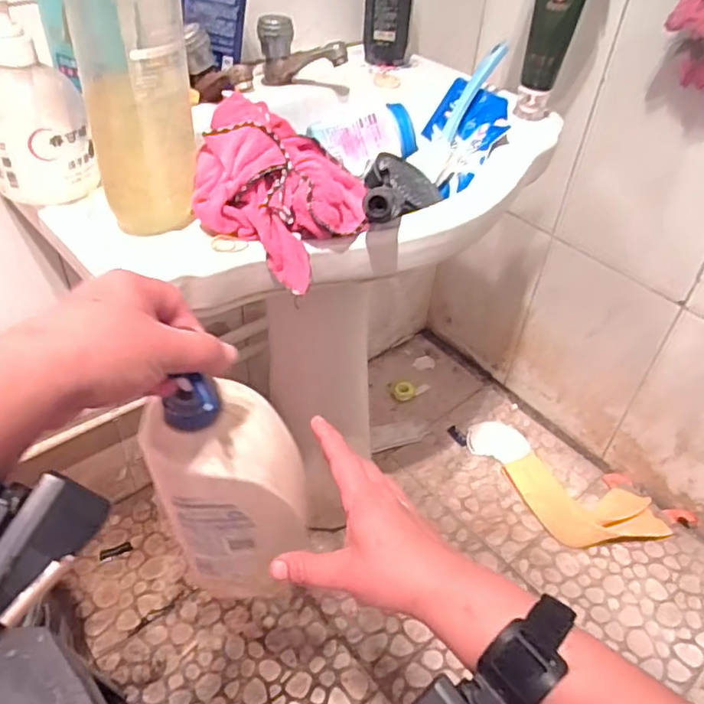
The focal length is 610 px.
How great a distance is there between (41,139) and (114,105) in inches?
3.66

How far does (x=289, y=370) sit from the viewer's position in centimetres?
88.8

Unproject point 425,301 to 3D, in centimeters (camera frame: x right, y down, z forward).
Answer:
(17.4, -11.8, 143.4)

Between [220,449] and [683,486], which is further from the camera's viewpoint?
[683,486]

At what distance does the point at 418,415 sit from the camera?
130.6 cm

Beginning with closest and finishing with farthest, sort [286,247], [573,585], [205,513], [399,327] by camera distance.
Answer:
[205,513] → [286,247] → [573,585] → [399,327]

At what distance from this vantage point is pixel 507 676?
0.31m

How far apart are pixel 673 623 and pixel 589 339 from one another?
1.649 ft

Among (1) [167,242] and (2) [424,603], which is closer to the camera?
(2) [424,603]

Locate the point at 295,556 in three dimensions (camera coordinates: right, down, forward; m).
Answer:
(-0.037, 0.133, 0.396)

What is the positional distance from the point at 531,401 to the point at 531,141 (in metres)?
0.76

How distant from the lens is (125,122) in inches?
17.35

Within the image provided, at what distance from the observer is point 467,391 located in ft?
4.53

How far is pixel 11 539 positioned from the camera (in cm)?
23.3

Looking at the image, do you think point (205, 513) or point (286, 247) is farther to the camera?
point (286, 247)

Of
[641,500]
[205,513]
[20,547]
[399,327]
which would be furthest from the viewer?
[399,327]

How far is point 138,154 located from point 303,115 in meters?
0.36

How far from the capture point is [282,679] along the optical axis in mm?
910

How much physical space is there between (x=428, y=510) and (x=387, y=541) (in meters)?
0.81

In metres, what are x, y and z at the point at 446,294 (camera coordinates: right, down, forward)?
(0.219, -0.132, 1.404)

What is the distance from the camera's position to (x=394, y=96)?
77.0 cm

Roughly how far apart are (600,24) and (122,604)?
1.15 meters

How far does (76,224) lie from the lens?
0.51m
